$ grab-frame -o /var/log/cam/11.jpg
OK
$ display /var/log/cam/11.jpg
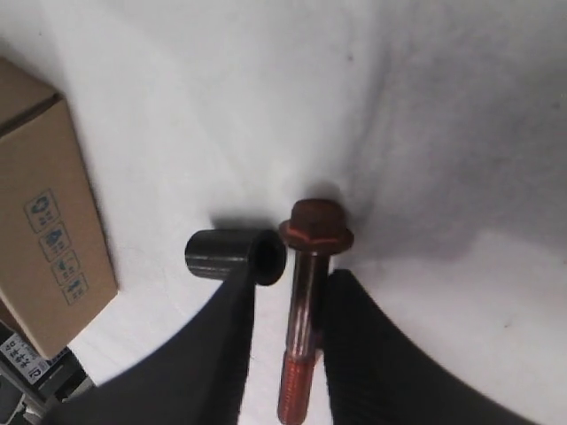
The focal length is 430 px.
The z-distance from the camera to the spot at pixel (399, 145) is 98 millimetres.
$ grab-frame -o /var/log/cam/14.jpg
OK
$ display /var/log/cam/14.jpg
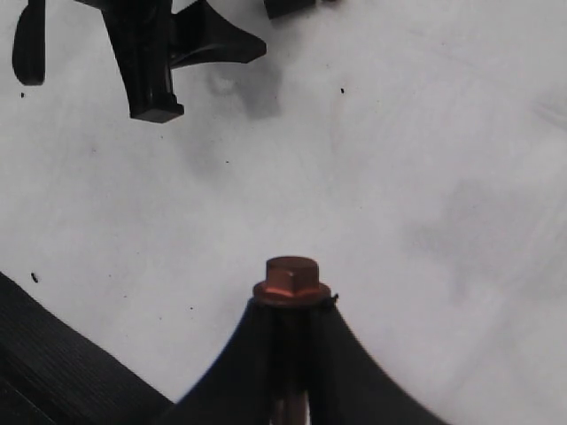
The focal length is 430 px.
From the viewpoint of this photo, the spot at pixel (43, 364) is 323 millimetres away.
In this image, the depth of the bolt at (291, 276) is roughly 100 millimetres.
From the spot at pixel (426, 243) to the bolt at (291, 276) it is 219 millimetres.
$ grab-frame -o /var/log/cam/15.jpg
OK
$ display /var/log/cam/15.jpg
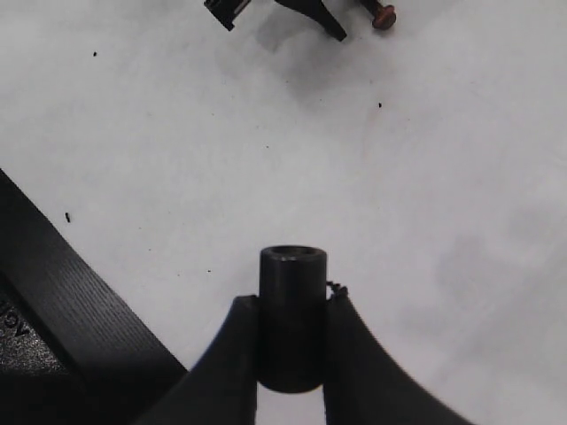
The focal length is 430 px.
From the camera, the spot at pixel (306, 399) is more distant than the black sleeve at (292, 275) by 218 millimetres.
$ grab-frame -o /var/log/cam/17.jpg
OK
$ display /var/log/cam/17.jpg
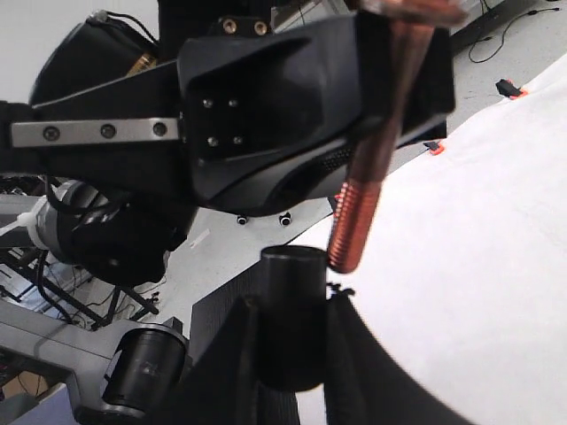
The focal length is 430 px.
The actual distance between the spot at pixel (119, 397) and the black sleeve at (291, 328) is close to 391 millimetres.
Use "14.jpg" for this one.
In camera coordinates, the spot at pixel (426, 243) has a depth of 298 millimetres.
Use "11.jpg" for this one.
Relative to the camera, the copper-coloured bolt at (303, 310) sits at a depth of 118 millimetres.
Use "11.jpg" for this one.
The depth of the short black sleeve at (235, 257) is 130 millimetres.
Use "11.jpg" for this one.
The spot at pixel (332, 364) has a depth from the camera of 101 millimetres.
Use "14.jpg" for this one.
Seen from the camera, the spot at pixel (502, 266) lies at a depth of 293 millimetres.
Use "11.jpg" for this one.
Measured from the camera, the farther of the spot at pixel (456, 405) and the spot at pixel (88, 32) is the spot at pixel (88, 32).
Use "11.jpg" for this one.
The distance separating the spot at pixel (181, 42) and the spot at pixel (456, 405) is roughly 102 millimetres.
